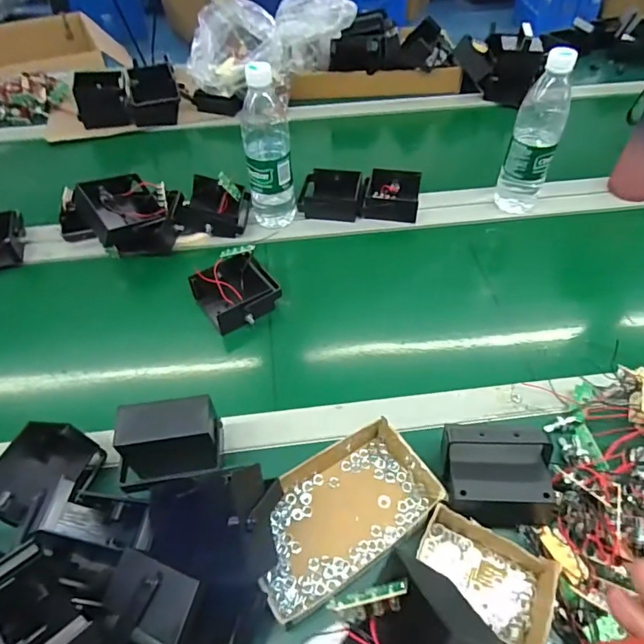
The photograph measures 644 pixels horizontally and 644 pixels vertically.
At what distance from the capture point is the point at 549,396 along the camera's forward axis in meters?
0.53

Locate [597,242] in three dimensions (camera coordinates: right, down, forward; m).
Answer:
(0.579, -0.168, 0.999)

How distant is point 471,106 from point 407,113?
0.14 meters

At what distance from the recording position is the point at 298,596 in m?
0.41

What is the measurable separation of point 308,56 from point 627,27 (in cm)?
73.3

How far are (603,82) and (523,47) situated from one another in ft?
0.92

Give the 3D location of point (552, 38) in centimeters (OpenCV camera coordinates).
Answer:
(55.0, -67.4, 113.0)

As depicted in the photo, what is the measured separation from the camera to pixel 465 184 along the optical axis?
1123 mm

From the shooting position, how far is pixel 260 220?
74.5 cm

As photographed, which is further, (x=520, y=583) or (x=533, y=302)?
(x=533, y=302)

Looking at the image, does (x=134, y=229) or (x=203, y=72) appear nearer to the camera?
(x=134, y=229)

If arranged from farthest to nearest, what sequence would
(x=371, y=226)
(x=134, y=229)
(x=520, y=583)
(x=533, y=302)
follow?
(x=533, y=302) > (x=371, y=226) > (x=134, y=229) > (x=520, y=583)

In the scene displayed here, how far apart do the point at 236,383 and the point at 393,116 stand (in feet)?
2.17

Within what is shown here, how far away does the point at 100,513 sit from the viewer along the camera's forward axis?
0.45 m

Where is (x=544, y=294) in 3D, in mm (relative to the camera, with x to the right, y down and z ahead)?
(499, -62, 1066)

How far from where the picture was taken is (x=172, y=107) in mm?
940

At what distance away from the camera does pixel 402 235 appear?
32.14 inches

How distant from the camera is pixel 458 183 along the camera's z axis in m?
1.12

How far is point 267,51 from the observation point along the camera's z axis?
0.87 m

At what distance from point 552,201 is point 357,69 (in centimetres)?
49.3

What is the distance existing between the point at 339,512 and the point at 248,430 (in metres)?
0.13

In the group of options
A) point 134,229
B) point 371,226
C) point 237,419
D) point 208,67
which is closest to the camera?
point 237,419

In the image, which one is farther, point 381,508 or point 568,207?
point 568,207
